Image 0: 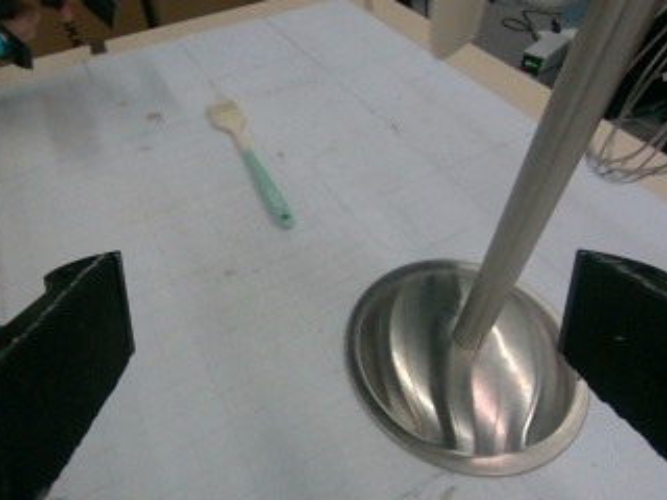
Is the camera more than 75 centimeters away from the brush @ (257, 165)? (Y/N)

N

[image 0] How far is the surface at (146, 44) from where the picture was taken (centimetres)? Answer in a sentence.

The camera is 61.7 centimeters from the surface at (146, 44).

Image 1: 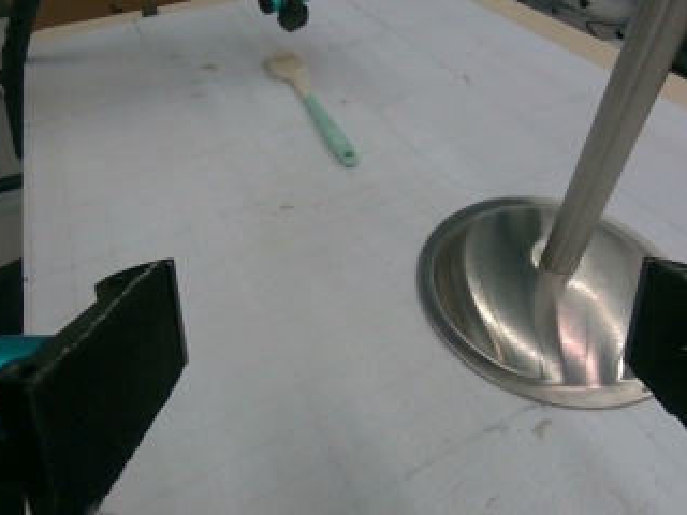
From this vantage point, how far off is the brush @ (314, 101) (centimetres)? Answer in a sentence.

The depth is 40.2 centimeters.

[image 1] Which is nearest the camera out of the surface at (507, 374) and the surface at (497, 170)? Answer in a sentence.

The surface at (507, 374) is in front.

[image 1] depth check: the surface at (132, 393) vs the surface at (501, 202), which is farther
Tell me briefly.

The surface at (501, 202), I'd say.

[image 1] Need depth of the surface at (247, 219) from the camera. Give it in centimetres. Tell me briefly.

30.8 centimeters or so.

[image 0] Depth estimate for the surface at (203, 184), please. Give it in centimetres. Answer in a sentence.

It's roughly 39.8 centimeters from the lens.

